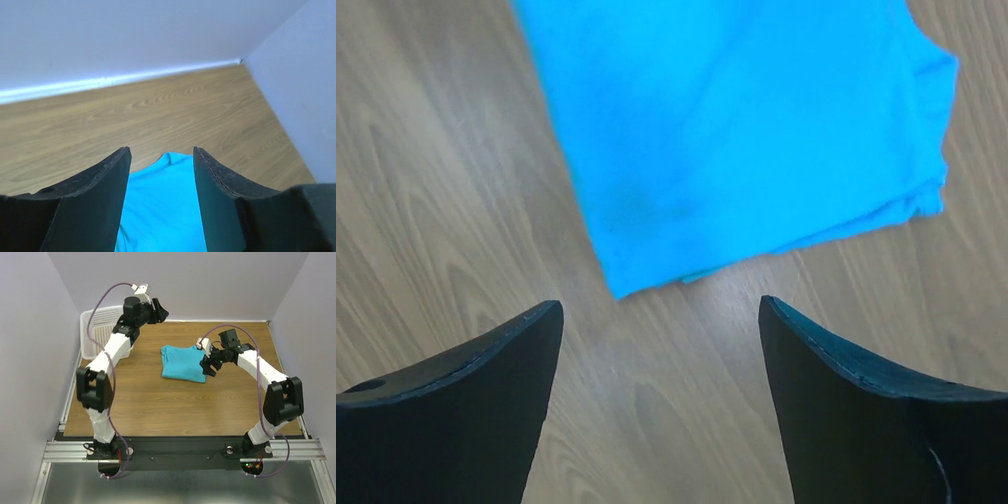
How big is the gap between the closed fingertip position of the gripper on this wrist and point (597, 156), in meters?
0.118

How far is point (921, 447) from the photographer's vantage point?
0.175 ft

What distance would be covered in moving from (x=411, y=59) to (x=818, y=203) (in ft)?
0.806

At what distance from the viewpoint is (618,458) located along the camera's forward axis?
27.3 cm

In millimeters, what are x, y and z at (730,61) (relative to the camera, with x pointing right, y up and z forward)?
(31, 106, 227)

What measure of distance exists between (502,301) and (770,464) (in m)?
0.207

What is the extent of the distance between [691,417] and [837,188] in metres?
0.170

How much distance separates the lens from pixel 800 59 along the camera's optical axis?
22.8 centimetres

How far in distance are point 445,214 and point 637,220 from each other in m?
0.116

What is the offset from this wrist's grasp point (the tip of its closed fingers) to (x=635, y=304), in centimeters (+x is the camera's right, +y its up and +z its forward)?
(-1.9, -1.1, 11.0)

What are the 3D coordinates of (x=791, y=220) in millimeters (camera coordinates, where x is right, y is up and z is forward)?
(68, 20, 241)

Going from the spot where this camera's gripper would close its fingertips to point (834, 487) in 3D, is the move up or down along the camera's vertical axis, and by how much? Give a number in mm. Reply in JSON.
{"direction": "down", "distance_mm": 27}

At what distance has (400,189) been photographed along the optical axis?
242 millimetres

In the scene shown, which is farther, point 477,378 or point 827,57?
point 827,57

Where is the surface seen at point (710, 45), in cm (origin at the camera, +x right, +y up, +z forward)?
(2.0, 11.4, 22.5)

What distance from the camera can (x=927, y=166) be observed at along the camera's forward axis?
0.232 m

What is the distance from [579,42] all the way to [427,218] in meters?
0.137

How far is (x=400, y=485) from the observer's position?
0.065m

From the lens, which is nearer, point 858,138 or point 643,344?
point 858,138

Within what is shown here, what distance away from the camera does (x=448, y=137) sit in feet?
0.785

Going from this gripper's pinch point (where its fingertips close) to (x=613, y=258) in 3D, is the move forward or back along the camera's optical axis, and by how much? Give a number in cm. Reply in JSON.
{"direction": "forward", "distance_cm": 9.0}

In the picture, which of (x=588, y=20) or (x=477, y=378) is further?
(x=588, y=20)

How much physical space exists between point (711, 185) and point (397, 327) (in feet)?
0.690

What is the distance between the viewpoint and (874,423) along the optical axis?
0.065 metres

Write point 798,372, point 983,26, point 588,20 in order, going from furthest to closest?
point 983,26
point 588,20
point 798,372

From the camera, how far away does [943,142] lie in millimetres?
256

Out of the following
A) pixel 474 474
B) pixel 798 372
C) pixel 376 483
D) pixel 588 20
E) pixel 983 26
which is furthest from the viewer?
pixel 983 26
